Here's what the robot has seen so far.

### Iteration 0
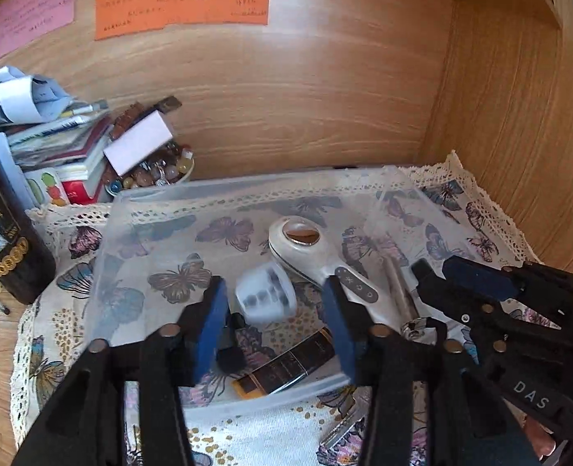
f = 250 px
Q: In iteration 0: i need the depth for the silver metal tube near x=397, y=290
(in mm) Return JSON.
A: {"value_mm": 206}

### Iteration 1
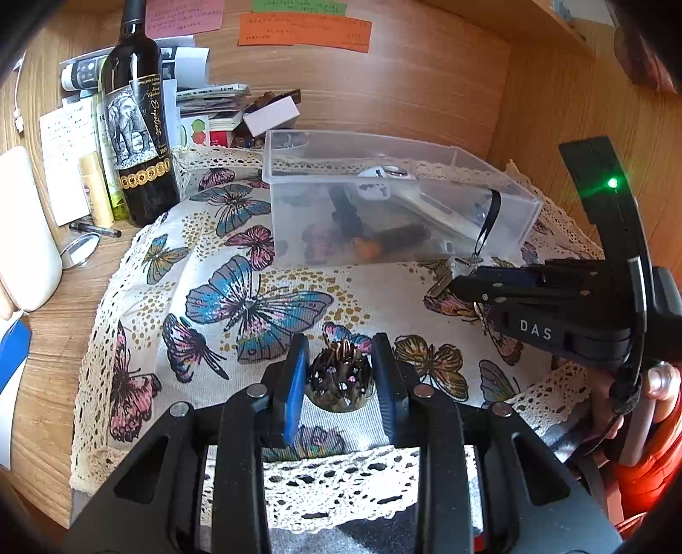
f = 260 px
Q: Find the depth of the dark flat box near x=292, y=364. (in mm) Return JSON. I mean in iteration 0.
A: {"value_mm": 150}
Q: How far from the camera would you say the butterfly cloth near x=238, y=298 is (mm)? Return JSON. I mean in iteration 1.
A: {"value_mm": 164}
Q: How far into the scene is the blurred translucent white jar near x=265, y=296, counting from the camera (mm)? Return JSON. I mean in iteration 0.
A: {"value_mm": 159}
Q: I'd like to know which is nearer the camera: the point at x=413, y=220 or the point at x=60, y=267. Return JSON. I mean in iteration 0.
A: {"value": "point at x=60, y=267"}
